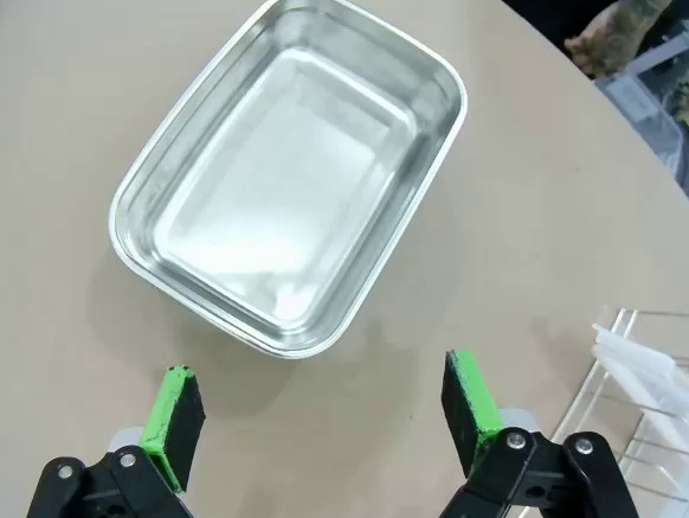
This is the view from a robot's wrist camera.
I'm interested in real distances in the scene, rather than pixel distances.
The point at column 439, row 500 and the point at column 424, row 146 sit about 9.2 in from each other.
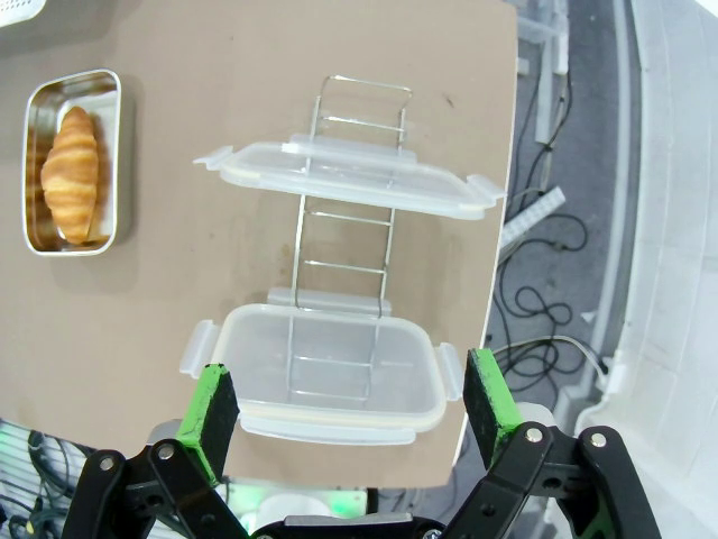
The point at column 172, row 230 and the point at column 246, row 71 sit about 7.1 in from each other.
